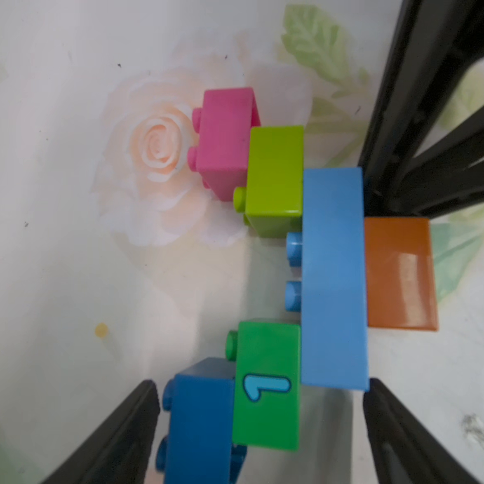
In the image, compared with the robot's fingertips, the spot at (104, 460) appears lower.
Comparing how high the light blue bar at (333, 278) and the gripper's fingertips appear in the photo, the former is higher.
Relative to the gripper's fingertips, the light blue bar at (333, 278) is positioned 0.021 m to the right, 0.039 m up and 0.009 m forward.
